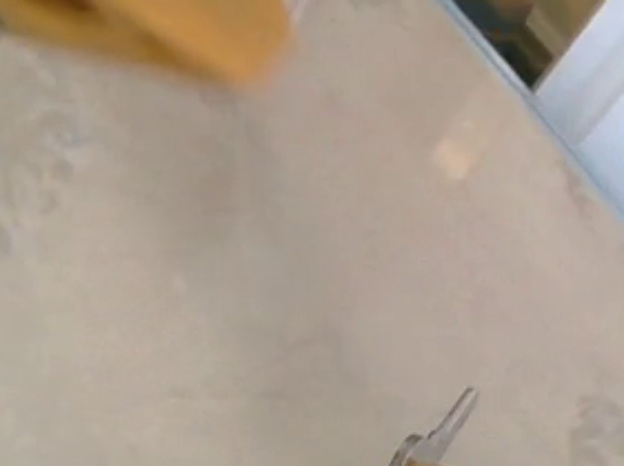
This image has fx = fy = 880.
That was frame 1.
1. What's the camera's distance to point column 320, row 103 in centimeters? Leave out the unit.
55.2
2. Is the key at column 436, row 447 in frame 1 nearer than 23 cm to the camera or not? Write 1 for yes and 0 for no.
0
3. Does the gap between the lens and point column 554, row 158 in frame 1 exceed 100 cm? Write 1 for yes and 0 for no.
0
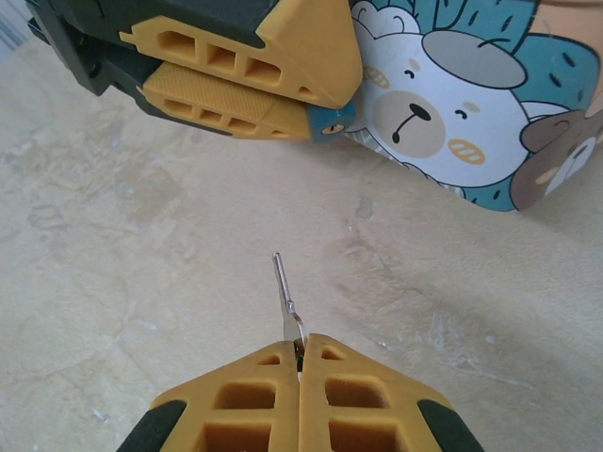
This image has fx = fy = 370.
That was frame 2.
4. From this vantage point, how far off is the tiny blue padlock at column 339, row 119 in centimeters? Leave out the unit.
12.6
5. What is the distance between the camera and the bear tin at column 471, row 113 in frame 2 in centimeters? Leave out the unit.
10.7
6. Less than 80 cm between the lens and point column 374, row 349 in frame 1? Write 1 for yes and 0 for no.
1
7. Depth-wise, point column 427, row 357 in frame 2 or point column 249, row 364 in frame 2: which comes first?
point column 249, row 364 in frame 2
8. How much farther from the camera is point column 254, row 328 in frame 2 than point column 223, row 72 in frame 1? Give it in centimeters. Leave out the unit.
6.0
